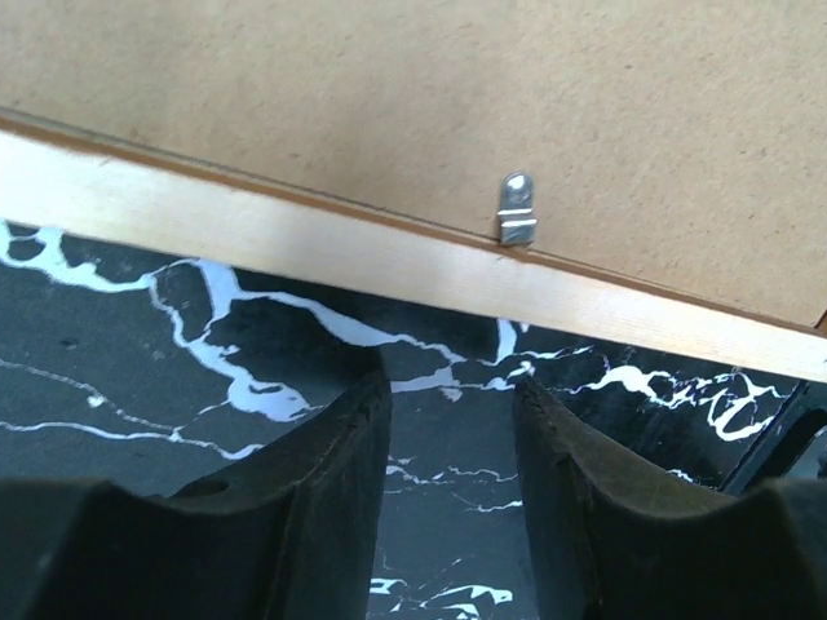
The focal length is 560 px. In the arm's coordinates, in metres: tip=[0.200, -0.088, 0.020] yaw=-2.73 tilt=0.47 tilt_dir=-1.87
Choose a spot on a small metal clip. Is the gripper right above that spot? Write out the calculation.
Small metal clip: at (516, 196)
Where the gripper would land: (443, 369)
Gap right in the image: about 0.014 m
Gap up in the image: about 0.052 m
Image right, in the arm's axes = (cos(yaw), sin(yaw)) = (cos(-2.73), sin(-2.73)) = (-0.916, -0.400)
Image up, in the arm's axes = (-sin(yaw), cos(yaw)) = (0.400, -0.916)
Move = gap right * image right + gap up * image up = 0.014 * (-0.916, -0.400) + 0.052 * (0.400, -0.916) = (0.008, -0.053) m
Goal = tip + move = (0.200, -0.088) + (0.008, -0.053) = (0.208, -0.141) m
Distance to move = sqrt(0.008^2 + (-0.053)^2) = 0.054 m
Lined up (within 0.02 m)? 0.054 >= 0.02, so no
